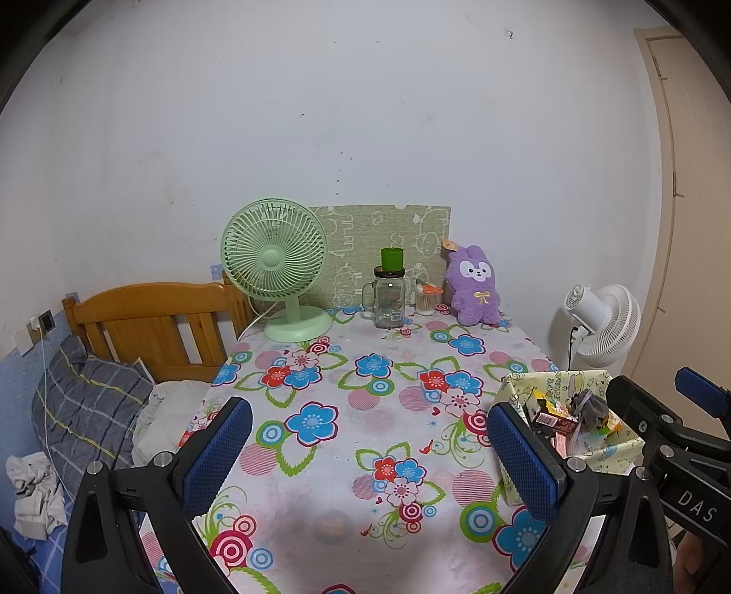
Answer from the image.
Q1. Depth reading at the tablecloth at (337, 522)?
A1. About 24.6 cm from the camera.

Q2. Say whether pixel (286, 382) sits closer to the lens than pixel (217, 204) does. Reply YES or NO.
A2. YES.

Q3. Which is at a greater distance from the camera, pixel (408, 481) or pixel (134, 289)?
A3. My answer is pixel (134, 289).

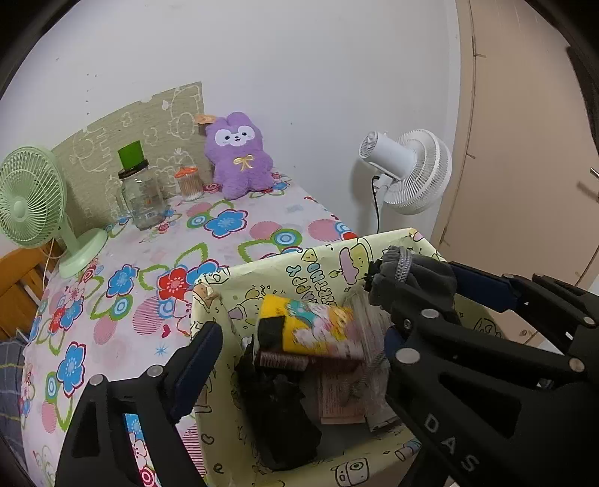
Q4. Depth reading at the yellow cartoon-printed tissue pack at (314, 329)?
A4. About 15.1 cm from the camera.

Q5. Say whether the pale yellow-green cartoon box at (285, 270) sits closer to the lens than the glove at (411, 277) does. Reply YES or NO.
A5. NO.

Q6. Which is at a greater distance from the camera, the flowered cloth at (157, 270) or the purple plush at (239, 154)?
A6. My answer is the purple plush.

